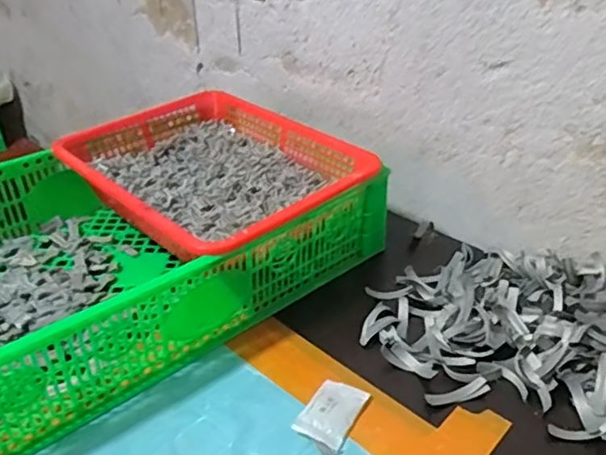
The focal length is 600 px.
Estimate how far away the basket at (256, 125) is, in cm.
64.8
